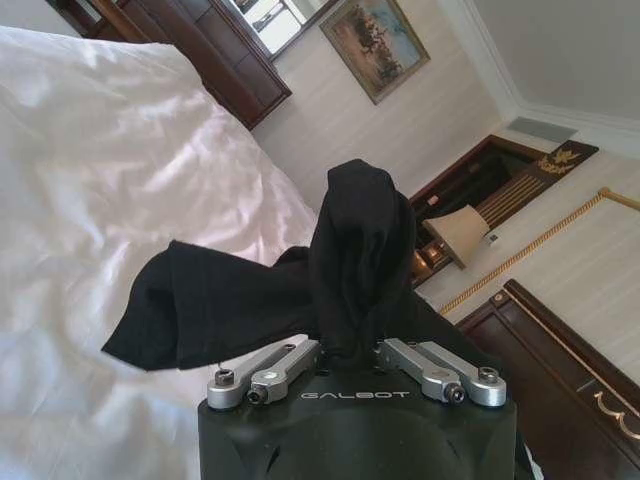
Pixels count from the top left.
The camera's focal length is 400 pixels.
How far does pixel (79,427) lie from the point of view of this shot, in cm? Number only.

24

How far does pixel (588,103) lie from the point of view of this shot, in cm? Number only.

288

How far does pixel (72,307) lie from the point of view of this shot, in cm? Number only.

30

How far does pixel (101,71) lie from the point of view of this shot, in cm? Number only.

63

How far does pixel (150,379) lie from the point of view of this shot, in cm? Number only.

32

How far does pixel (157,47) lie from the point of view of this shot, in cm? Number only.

116

